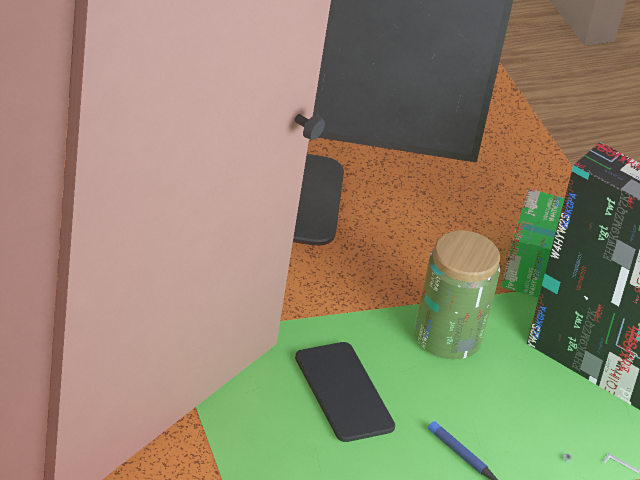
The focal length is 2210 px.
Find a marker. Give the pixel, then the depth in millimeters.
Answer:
(461,450), 2500 millimeters

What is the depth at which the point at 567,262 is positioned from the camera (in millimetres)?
2556

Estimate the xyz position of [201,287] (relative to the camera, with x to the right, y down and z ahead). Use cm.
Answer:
(-12.7, 5.1, 237.1)

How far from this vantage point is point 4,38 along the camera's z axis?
6.325 feet

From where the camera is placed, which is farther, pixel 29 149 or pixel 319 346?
pixel 319 346

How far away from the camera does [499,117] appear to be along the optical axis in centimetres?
299.7

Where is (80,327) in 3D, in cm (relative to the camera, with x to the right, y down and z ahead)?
(-23.8, 8.7, 219.9)

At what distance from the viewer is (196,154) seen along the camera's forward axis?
2213 millimetres

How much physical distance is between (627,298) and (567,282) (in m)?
0.08

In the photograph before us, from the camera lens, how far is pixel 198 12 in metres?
2.08

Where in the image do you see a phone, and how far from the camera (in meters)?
(345, 392), 2.550 meters

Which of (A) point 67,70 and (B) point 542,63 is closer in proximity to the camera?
(A) point 67,70

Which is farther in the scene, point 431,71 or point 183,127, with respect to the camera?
point 431,71

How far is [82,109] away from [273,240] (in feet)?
1.64

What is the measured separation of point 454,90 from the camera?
267.4cm

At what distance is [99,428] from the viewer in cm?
234.3

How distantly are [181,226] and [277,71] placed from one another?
7.35 inches

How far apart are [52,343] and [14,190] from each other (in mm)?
210

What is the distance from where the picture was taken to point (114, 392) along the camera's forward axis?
2.33 metres
